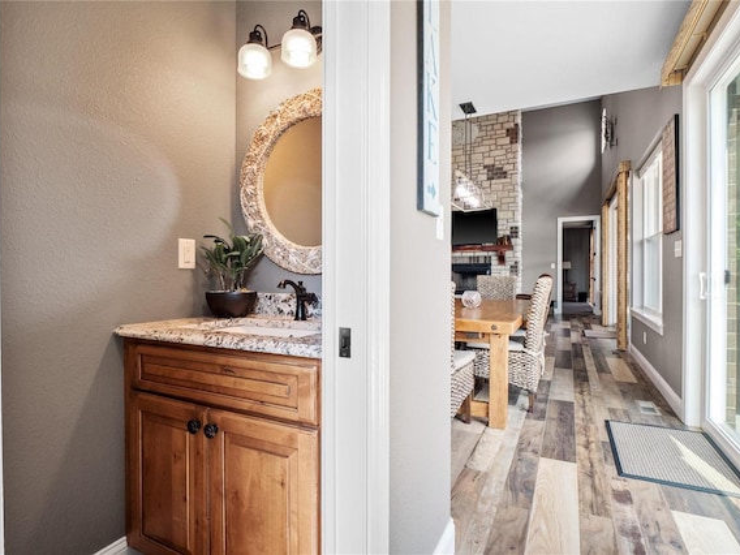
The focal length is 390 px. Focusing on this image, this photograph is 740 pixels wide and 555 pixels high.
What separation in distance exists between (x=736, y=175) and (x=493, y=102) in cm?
193

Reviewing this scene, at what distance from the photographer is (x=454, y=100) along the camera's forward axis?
352 centimetres

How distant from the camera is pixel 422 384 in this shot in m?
1.19

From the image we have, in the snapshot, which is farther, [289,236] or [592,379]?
[592,379]

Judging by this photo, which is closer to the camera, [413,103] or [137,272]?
[413,103]

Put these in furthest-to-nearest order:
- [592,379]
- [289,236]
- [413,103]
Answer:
1. [592,379]
2. [289,236]
3. [413,103]

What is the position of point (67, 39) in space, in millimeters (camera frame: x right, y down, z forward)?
(-978, -768, 1257)

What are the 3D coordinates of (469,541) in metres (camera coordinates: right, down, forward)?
(0.39, 1.04, 1.53)

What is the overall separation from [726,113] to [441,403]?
2.51 m

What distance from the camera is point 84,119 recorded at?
1.30 meters

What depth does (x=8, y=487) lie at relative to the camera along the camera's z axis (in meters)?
1.12

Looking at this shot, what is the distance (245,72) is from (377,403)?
4.96 ft

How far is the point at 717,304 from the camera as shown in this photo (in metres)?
2.35

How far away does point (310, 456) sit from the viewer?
3.30ft

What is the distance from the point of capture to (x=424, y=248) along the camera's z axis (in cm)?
118

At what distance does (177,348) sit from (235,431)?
341mm

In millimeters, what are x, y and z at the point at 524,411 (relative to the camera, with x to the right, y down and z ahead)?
(1177, 1017, 2965)

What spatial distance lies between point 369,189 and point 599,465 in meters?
2.12

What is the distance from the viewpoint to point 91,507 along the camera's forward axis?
132 cm

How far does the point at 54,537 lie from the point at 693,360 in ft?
11.0

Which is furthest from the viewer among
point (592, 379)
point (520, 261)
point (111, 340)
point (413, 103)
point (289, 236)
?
point (520, 261)

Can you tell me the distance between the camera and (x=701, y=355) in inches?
97.7
